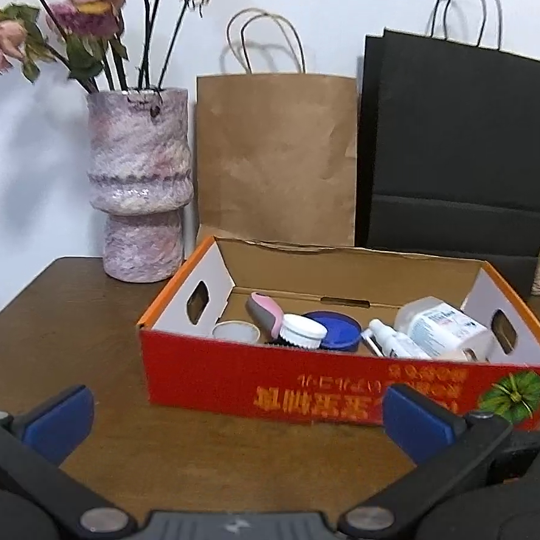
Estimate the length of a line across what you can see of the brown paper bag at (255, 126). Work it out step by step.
Actual size ≈ 20.0 cm
Endpoints: (195, 125), (355, 128)
Size in pixels = sqrt((355 - 195)^2 + (128 - 125)^2) = 160 px
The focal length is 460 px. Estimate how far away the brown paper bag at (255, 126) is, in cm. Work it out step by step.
Depth = focal length * actual size / size in pixels = 460 * 20.0 / 160 = 57.5 cm
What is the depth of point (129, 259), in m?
0.545
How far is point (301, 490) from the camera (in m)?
0.265
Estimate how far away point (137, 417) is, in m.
0.328
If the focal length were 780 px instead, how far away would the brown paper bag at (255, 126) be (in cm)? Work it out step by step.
Depth = focal length * actual size / size in pixels = 780 * 20.0 / 160 = 97.5 cm
